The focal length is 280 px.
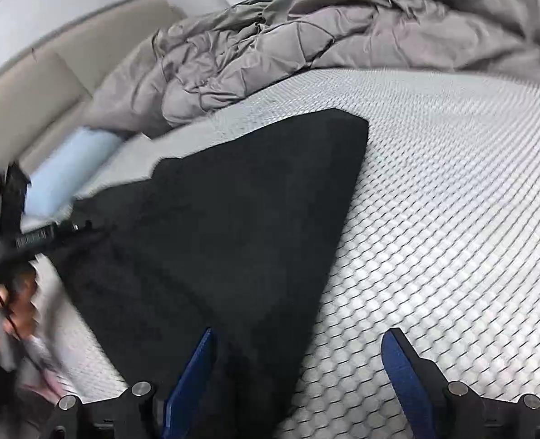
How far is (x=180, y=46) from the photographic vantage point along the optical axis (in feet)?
2.66

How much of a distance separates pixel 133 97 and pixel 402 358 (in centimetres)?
109.0

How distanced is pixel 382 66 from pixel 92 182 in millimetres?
903

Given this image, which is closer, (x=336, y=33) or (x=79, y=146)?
(x=336, y=33)

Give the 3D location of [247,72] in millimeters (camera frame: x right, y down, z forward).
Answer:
(-63, -370, 630)

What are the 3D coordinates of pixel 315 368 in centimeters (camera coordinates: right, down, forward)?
(2.7, 9.0, 15.1)

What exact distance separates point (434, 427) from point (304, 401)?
10.8 centimetres

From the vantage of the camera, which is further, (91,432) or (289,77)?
(289,77)

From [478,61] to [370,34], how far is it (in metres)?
0.25

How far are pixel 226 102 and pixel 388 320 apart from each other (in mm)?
643

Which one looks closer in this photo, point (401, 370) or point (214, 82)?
point (401, 370)

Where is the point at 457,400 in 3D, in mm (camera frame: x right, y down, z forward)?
(52, 49, 52)

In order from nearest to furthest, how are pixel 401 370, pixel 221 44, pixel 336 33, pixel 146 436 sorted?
pixel 146 436 < pixel 401 370 < pixel 336 33 < pixel 221 44

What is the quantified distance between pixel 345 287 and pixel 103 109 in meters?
1.10

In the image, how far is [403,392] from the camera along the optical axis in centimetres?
7.5

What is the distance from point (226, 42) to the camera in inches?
30.87

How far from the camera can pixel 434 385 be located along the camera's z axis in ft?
0.20

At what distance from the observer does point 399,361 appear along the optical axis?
0.09 metres

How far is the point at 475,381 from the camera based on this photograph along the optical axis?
102 mm

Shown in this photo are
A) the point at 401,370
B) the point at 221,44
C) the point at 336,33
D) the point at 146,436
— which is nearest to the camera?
the point at 146,436

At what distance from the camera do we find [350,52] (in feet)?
1.75

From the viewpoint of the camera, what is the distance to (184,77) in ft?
2.44

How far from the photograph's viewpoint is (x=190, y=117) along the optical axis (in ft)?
2.22
